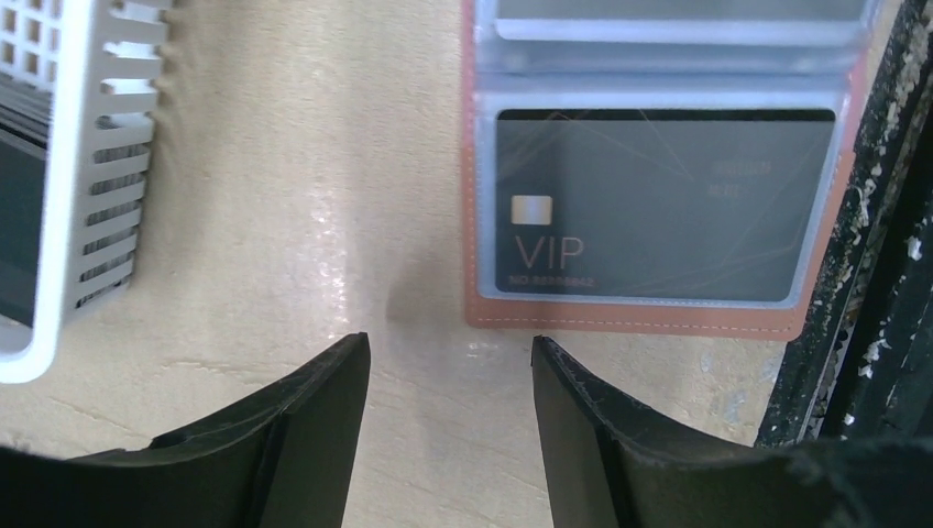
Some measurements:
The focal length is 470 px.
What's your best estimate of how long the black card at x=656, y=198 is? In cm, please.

about 8.4 centimeters

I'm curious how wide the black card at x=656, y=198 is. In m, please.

about 0.052 meters

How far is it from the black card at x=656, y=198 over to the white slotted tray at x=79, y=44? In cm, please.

about 14.1 centimeters

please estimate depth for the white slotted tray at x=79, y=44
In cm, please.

about 10.1 centimeters

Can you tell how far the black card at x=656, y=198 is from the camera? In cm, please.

about 12.8 centimeters

